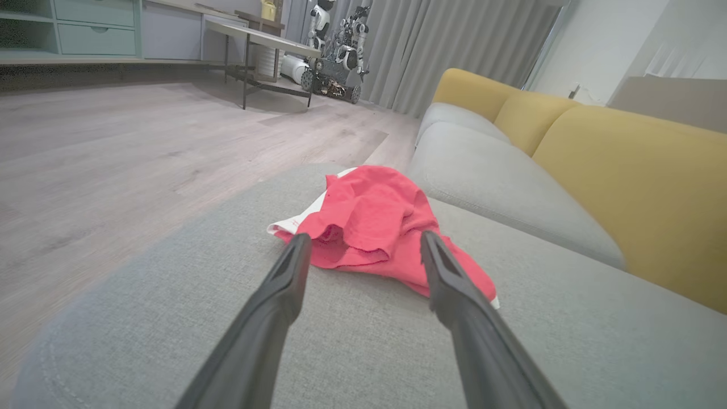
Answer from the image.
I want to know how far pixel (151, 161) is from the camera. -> around 101.7 centimeters
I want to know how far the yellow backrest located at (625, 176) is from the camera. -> around 80.7 centimeters
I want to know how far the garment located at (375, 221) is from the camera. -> around 28.9 centimeters
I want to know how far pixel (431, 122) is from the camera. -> around 173.1 centimeters
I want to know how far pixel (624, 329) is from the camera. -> around 30.7 centimeters
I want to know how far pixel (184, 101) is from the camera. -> around 167.6 centimeters
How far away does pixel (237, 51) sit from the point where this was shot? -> around 241.1 centimeters
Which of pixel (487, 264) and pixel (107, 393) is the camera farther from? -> pixel (487, 264)
